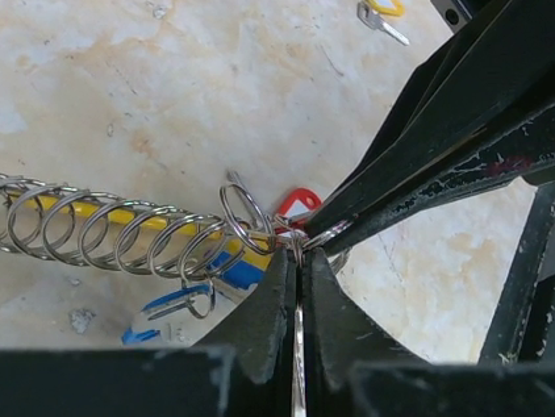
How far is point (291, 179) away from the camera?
0.903 feet

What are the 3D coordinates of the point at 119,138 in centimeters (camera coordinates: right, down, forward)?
(-7.0, -3.1, 22.9)

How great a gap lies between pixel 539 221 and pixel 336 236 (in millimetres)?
363

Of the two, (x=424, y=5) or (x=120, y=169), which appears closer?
(x=120, y=169)

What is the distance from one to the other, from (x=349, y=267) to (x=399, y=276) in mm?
36

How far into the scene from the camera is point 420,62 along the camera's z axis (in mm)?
413

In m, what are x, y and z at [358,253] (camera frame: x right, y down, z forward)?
(0.044, 0.024, 0.278)

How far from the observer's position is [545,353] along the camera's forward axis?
0.33 m

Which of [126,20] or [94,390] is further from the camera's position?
[126,20]

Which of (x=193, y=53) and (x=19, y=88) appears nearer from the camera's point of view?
(x=19, y=88)

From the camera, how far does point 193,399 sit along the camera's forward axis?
3.3cm

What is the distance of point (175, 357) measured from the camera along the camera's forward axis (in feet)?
0.11

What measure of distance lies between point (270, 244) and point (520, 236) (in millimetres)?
295

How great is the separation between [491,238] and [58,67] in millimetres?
290

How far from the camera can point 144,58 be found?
0.842ft

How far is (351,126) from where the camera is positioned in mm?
325

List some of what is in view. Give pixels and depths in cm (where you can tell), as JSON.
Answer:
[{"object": "red-headed key", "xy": [300, 203], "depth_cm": 27.0}, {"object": "keyring", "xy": [380, 5]}, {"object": "blue tag", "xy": [167, 313], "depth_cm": 20.5}]

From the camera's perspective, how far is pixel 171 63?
0.871ft
